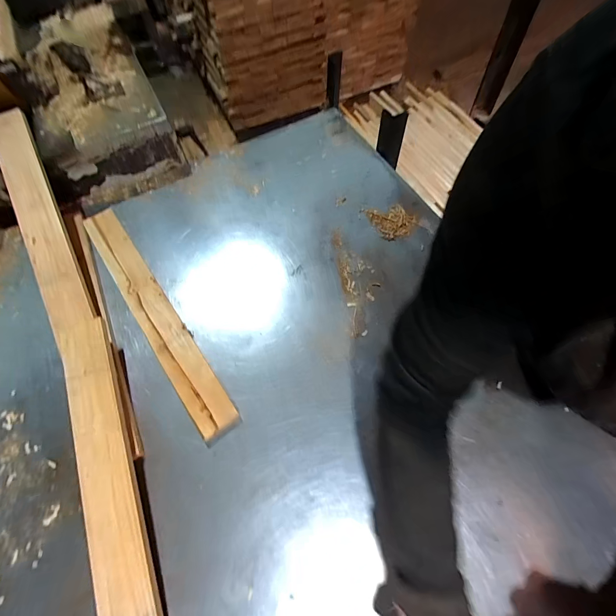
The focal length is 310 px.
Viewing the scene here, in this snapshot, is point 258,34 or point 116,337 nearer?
point 116,337

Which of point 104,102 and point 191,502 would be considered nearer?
point 191,502

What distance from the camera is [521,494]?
39.8cm

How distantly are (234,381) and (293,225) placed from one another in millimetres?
319

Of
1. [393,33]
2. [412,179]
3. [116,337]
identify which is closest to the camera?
[116,337]

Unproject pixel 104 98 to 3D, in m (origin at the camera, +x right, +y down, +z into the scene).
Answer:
(-0.416, -0.430, 0.640)

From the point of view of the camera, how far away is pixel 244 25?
132.2 centimetres

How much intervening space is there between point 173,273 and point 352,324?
0.34m

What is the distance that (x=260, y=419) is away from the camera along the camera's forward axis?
455mm

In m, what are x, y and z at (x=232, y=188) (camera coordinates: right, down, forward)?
(-0.159, -0.252, 0.659)

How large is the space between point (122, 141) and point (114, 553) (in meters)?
0.69

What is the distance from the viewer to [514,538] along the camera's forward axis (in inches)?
14.99

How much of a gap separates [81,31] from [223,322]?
86.6 cm

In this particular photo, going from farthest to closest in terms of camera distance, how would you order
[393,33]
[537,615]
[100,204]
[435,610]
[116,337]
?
[393,33], [100,204], [116,337], [537,615], [435,610]

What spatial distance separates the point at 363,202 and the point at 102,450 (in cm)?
58.9

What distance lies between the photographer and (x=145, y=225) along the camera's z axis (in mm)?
601

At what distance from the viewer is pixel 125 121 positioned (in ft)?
2.00

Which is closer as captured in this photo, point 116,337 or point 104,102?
point 116,337

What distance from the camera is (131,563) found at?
1.187 feet

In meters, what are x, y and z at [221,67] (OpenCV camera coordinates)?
(-0.416, -1.152, 1.500)

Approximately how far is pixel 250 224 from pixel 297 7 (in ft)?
4.41

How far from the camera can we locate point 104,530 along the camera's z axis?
365mm

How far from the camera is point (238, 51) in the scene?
1417 millimetres
